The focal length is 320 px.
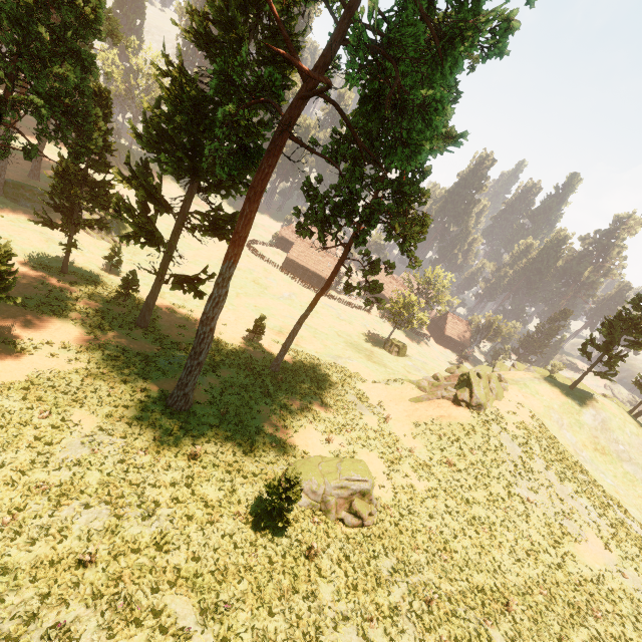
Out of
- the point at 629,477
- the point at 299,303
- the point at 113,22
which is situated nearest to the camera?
the point at 629,477

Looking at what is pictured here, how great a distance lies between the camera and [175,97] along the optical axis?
64.0 ft

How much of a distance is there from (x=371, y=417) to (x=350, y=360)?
1334 cm

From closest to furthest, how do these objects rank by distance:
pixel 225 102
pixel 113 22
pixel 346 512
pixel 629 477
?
1. pixel 346 512
2. pixel 225 102
3. pixel 629 477
4. pixel 113 22

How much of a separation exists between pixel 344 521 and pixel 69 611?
12.3 metres

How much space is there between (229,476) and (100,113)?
2573 centimetres

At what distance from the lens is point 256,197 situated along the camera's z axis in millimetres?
17203

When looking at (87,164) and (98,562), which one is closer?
(98,562)

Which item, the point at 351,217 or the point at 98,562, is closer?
the point at 98,562

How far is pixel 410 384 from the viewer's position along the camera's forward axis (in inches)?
1427

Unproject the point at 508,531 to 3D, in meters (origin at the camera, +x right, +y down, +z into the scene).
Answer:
(12.16, 13.66, 20.86)

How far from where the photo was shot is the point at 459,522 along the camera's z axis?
20547mm

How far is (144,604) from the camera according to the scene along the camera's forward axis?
10.3 metres

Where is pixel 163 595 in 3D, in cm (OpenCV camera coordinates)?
(-528, 917, 1073)

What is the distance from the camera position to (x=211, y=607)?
11125 mm

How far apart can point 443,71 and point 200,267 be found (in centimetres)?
4344

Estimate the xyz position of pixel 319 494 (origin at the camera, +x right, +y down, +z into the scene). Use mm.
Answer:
(-82, 9434, 17500)

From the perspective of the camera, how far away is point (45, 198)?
39.8 m

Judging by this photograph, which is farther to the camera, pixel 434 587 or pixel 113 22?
pixel 113 22

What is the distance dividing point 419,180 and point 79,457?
24258 mm

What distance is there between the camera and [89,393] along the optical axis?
19172mm

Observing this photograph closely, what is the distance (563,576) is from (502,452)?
8.28 m

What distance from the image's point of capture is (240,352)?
32.6 m
